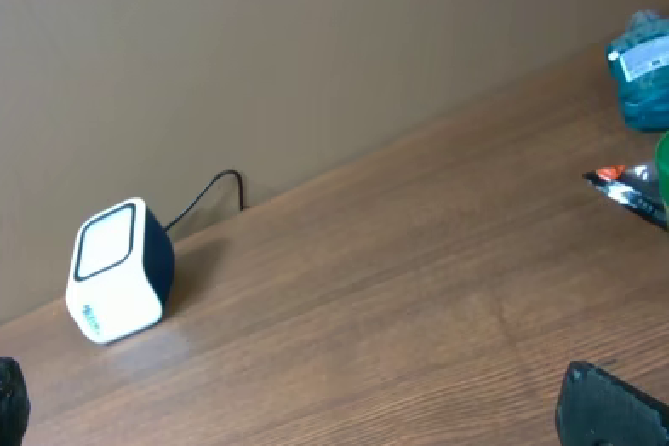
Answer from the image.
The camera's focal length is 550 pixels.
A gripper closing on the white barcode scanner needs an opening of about 11.5 centimeters.
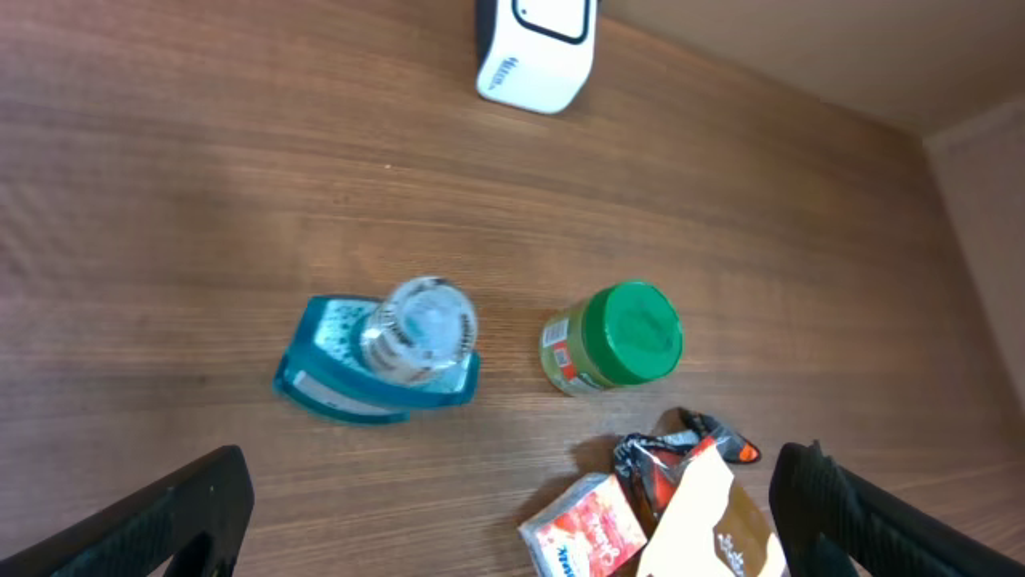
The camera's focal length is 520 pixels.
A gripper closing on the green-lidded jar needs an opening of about 5.9 centimeters.
